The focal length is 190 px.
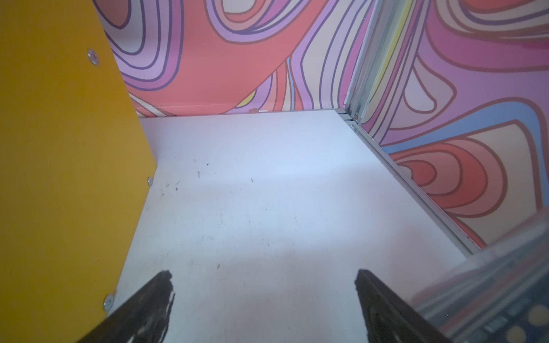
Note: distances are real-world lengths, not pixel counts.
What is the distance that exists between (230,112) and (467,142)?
398 mm

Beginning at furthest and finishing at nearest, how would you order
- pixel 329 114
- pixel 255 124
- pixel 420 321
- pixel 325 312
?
pixel 329 114 > pixel 255 124 > pixel 325 312 > pixel 420 321

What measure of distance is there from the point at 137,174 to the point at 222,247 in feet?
0.41

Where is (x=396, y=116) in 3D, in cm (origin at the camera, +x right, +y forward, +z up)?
(23.3, 38.0, 9.8)

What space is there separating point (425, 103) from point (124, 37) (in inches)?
20.18

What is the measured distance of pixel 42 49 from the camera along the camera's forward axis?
108mm

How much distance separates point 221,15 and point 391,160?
1.231 ft

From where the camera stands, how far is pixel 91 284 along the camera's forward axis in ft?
0.44

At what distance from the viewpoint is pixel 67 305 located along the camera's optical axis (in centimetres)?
11.4

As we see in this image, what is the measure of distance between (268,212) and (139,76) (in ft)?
1.15

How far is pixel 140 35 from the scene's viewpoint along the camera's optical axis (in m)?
0.32

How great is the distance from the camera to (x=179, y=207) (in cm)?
22.1

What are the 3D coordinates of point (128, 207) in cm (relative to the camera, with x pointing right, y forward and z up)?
(-14.8, 18.9, -3.4)

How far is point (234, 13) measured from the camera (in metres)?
0.33

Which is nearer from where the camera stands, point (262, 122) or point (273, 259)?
point (273, 259)

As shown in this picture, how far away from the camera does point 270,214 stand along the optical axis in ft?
0.74

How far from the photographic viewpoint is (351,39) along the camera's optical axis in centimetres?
39.1

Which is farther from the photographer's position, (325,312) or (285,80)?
(285,80)

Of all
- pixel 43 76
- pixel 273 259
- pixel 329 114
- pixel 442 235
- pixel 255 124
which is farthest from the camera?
pixel 329 114

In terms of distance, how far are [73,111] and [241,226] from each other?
16.3 centimetres

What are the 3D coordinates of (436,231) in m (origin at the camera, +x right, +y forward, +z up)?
(0.182, 0.227, -0.063)

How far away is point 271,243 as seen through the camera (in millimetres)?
199

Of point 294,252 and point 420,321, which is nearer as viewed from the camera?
point 420,321
